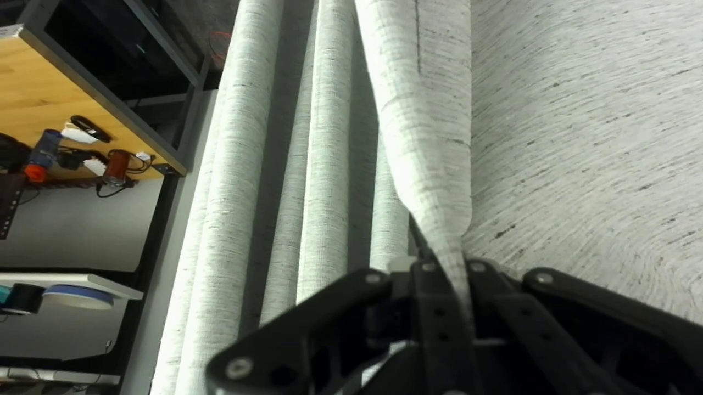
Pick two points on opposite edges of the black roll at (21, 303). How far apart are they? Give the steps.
Actual size ≈ 10.8 cm
Opposite edges: (21, 315), (23, 283)
Size in the image = √((23 − 21)² + (315 − 283)²) = 32 px
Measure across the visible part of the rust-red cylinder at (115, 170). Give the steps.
Actual size ≈ 14.7 cm
Opposite edges: (113, 184), (120, 150)
Size in the image = √((120 − 113)² + (184 − 150)²) = 35 px
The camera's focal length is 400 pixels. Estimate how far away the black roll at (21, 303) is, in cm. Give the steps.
Depth = focal length × actual size ÷ size in the image = 400 × 10.8 ÷ 32 = 135.0 cm
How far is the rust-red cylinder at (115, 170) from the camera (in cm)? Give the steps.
Depth = focal length × actual size ÷ size in the image = 400 × 14.7 ÷ 35 = 168.0 cm
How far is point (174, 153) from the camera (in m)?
1.65
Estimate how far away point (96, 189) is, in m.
1.73
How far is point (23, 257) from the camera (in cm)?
164.4
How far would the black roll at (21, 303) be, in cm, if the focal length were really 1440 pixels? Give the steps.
Depth = focal length × actual size ÷ size in the image = 1440 × 10.8 ÷ 32 = 486.0 cm
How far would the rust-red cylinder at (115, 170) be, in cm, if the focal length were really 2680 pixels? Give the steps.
Depth = focal length × actual size ÷ size in the image = 2680 × 14.7 ÷ 35 = 1125.6 cm
